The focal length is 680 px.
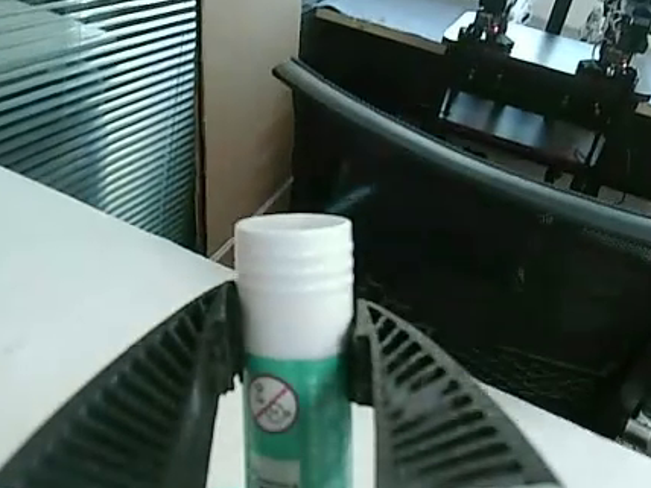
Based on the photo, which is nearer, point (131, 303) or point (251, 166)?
point (131, 303)

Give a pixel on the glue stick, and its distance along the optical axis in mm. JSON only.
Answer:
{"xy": [294, 389], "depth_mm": 130}

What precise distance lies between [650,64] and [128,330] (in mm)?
1649

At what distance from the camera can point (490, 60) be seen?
4.135 ft

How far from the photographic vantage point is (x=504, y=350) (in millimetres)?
801

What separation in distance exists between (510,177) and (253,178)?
99.1 cm

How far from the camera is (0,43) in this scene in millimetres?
939

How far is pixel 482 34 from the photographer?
1.251 metres

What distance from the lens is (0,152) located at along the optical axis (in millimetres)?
1012

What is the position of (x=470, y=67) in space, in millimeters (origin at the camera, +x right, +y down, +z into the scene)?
(278, -338, 1300)

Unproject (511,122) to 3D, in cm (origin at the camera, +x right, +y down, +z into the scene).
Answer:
(38.0, -24.8, 139.1)

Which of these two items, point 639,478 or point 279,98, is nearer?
point 639,478

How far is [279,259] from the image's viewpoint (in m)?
0.124

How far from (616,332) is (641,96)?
674 millimetres

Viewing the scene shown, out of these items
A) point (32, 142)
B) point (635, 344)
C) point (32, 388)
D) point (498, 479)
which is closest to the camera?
point (498, 479)

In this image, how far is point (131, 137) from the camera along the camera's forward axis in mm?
1274

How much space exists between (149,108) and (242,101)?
0.627 ft

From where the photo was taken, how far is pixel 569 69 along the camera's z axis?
4.134 ft
